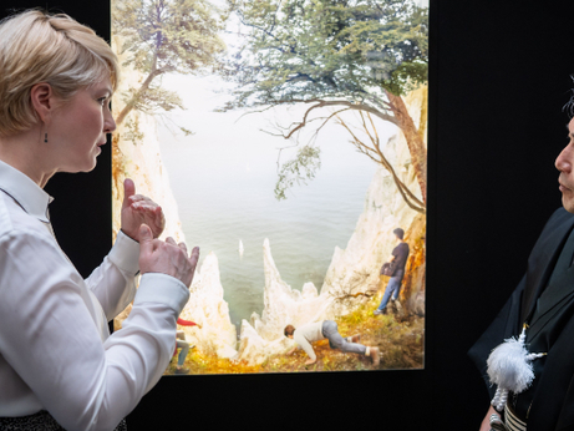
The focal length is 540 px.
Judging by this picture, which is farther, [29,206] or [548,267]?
[548,267]

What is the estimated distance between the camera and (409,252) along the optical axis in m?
2.04

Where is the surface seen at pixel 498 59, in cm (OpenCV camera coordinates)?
(82, -61, 205)

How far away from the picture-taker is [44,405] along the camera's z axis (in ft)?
2.79

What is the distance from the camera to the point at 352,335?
6.69 ft

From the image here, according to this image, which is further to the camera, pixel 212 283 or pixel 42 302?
pixel 212 283

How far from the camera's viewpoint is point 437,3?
1.97 meters

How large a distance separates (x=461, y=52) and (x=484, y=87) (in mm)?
164

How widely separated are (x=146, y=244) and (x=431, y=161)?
1319mm

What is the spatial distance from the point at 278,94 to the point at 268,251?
58 cm

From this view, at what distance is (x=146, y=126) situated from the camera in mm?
1934

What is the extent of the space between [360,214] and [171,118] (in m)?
0.77

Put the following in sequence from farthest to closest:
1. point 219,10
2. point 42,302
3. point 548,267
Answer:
point 219,10 > point 548,267 > point 42,302

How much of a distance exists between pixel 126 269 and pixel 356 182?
1.01 meters

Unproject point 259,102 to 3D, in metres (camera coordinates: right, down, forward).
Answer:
(-0.10, -0.41, 1.95)

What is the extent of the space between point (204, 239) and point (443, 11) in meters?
1.24

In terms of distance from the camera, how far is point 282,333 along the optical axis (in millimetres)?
2019

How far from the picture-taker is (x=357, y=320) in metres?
2.03

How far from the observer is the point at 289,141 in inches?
77.9

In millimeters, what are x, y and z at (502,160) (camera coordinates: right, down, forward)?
(854, -220, 2086)

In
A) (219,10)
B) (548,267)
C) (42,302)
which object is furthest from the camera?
(219,10)

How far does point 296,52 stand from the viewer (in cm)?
193
